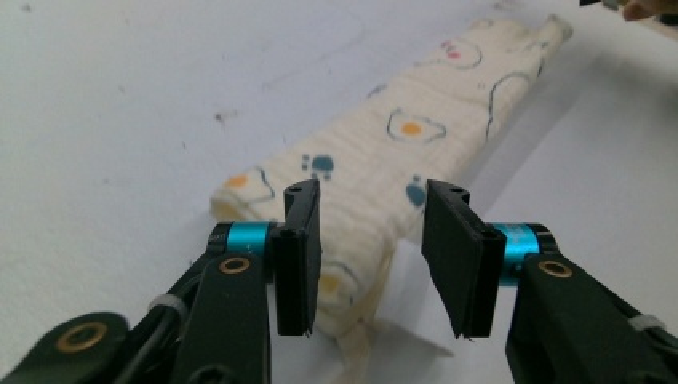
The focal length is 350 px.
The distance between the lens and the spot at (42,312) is 12.2 cm.
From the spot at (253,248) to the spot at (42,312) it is 10.2 cm.
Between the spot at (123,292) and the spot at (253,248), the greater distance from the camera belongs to the spot at (123,292).
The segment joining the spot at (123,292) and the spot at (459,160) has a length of 16.1 cm.
